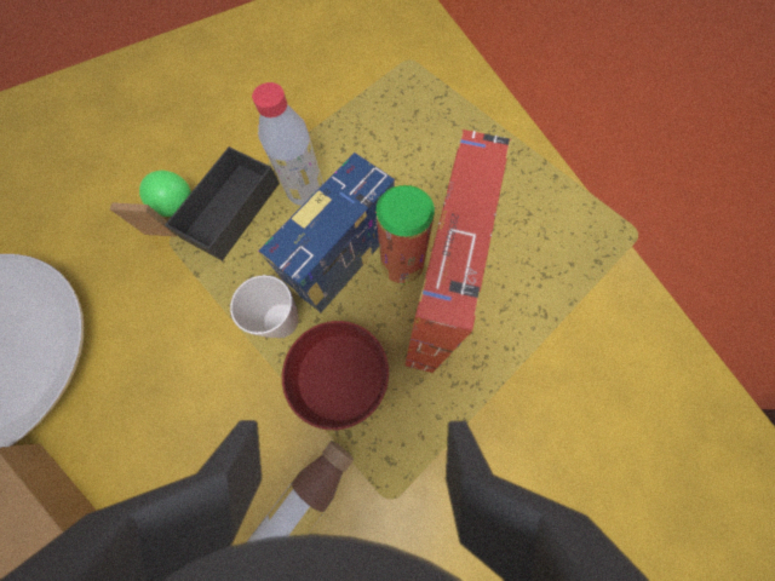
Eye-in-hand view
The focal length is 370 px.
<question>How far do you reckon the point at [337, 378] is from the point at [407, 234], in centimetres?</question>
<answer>18.7 cm</answer>
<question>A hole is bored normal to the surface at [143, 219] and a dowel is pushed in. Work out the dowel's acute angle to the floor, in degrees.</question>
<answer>0°</answer>
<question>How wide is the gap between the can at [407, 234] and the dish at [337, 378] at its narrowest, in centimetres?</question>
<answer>7.1 cm</answer>
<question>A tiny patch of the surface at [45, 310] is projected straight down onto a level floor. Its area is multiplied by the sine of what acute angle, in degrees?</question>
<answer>90°</answer>
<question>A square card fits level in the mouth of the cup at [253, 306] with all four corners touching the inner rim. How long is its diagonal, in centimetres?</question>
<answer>5.8 cm</answer>
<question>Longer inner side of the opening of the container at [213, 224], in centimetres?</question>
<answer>12.3 cm</answer>
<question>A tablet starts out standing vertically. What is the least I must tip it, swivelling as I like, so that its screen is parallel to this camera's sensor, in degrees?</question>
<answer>72°</answer>
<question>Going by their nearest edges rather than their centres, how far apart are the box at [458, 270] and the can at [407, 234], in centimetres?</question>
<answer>0.6 cm</answer>
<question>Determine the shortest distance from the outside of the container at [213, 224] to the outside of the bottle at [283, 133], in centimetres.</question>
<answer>1.0 cm</answer>
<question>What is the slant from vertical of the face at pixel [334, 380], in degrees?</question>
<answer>90°</answer>
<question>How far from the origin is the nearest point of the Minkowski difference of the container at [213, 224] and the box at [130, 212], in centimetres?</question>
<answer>0.6 cm</answer>
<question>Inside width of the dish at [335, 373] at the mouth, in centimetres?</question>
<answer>10.6 cm</answer>
